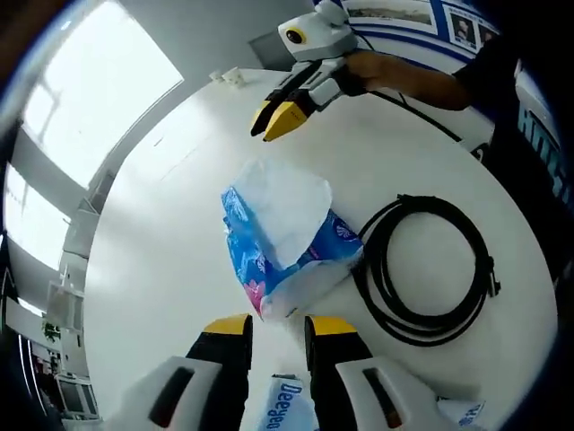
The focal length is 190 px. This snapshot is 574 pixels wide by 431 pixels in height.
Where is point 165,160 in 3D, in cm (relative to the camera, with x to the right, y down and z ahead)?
(-36.5, -20.8, 47.9)

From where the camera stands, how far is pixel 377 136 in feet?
0.71

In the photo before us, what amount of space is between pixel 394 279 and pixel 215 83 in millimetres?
1312

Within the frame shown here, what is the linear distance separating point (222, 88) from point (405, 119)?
82.2 centimetres

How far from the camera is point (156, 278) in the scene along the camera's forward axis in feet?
0.83

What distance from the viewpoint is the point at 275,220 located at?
130 millimetres

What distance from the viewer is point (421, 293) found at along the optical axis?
4.89 inches

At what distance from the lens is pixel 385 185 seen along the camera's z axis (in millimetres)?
183

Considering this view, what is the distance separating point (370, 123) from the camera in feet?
0.76

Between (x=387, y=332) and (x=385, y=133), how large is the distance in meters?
0.24

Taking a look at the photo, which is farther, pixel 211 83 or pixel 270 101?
pixel 211 83

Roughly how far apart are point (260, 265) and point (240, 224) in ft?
0.13

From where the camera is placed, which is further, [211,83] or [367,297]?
[211,83]

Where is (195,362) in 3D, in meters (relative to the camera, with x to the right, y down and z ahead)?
(-0.034, 0.052, 0.054)

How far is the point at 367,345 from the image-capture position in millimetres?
125

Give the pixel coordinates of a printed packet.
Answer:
(284, 406)

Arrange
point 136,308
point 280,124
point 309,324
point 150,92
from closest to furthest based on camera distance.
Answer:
point 309,324, point 280,124, point 136,308, point 150,92

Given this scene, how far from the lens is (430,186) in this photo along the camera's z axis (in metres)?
0.16
